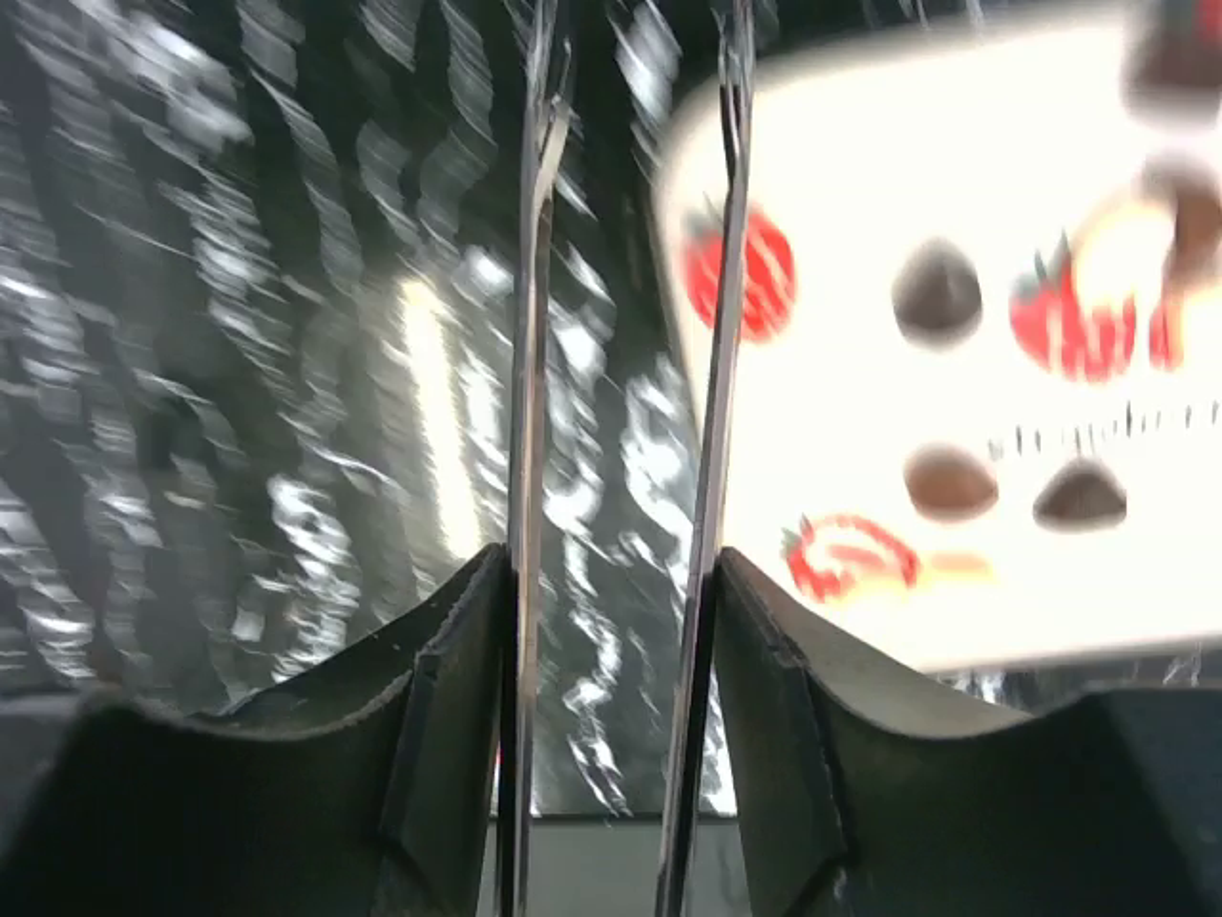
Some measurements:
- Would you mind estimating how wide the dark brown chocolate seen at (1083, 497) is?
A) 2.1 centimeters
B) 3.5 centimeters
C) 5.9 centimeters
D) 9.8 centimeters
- B
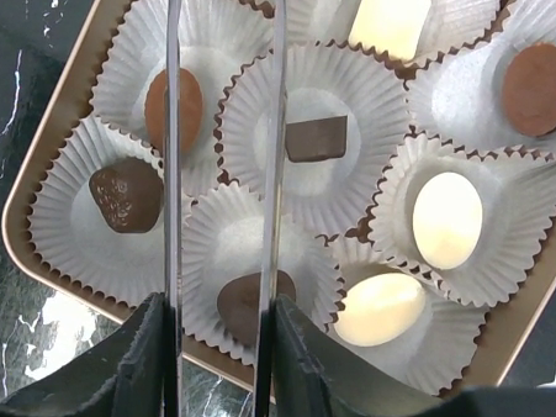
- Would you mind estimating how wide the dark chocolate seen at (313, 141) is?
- 1.7 centimeters.
